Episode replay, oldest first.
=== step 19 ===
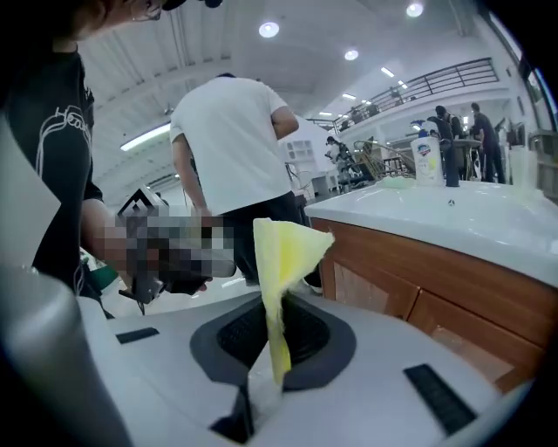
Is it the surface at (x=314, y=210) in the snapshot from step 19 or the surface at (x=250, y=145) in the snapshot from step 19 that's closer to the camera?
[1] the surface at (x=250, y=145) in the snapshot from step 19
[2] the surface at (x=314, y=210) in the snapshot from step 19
2
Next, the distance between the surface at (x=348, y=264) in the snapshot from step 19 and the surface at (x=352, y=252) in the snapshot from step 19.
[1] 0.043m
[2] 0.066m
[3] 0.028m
1
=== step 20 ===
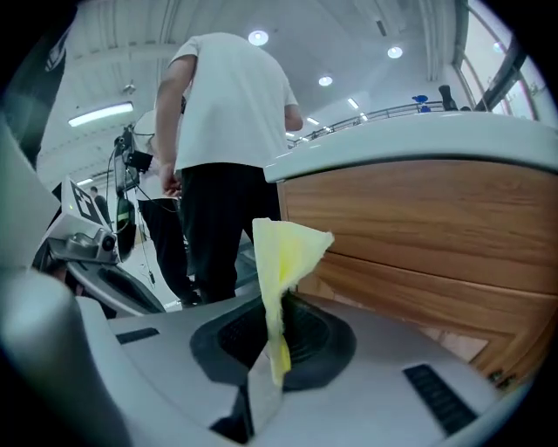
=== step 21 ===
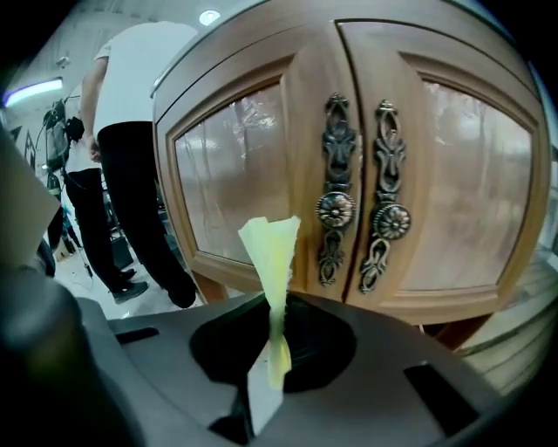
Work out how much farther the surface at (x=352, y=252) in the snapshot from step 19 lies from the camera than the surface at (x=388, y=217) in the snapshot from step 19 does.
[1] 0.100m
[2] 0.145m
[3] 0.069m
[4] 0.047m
1
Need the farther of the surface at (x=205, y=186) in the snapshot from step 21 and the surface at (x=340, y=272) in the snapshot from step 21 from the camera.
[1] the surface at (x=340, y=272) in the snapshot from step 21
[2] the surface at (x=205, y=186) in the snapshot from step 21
2
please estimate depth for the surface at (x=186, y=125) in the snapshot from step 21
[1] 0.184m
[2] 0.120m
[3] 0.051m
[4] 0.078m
2
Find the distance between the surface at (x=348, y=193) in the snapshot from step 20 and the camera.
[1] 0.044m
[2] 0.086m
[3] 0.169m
2
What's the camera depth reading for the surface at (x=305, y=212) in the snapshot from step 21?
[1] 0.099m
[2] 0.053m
1
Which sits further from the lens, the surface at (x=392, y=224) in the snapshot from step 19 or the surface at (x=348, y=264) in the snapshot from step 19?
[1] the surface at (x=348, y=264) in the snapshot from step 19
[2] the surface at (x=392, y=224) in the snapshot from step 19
1
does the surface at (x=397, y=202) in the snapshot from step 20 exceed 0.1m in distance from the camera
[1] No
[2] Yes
1
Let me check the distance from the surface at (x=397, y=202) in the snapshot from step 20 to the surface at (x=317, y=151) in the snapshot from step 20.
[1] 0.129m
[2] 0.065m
2
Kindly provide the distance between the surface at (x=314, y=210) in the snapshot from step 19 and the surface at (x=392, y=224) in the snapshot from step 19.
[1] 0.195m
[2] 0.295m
1
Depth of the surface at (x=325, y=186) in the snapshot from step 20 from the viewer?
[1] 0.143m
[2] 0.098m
2
